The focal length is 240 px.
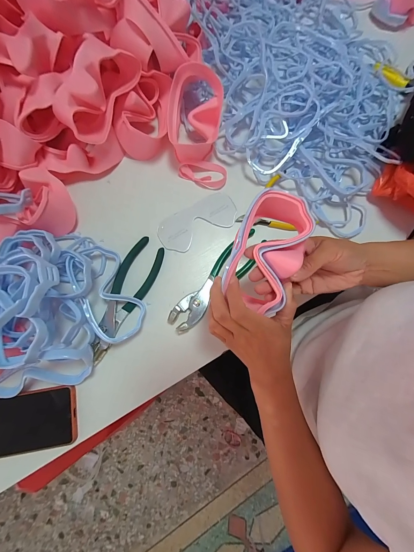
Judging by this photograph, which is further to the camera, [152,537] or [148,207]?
[152,537]

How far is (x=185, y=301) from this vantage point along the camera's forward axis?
373mm

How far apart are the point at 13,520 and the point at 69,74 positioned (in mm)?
1567

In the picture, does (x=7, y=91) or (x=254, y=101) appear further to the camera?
(x=254, y=101)

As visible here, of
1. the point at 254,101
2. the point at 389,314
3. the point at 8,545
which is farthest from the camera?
the point at 8,545

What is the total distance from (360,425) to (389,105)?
56.8 centimetres

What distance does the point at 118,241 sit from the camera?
1.325 feet

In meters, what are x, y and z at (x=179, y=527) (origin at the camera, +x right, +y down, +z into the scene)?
(-0.112, 1.030, 0.979)

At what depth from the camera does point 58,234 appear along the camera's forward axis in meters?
0.38

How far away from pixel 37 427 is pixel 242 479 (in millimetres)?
978

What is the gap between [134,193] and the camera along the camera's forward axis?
424 mm

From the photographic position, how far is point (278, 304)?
0.26 m

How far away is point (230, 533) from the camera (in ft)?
3.22

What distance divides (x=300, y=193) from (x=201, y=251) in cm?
20.3

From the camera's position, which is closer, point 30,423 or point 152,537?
point 30,423

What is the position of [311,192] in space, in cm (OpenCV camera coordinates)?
(18.3, -14.7, 41.9)

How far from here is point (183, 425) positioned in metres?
1.05

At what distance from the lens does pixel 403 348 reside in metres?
0.21

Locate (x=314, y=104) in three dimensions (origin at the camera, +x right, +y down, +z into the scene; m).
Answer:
(0.177, -0.282, 0.394)

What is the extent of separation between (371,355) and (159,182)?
15.68 inches

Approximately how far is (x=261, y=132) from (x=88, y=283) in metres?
0.37

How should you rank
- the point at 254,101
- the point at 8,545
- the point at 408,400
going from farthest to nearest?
the point at 8,545, the point at 254,101, the point at 408,400

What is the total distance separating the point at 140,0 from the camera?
0.34 meters
